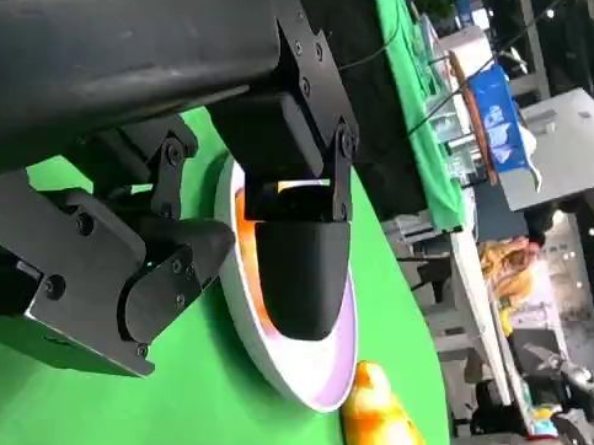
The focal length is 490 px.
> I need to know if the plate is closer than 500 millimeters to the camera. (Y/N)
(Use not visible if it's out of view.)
Y
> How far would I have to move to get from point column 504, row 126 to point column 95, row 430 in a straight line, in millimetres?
1072
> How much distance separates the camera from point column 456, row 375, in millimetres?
3664
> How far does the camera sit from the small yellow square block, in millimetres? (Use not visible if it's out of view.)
not visible
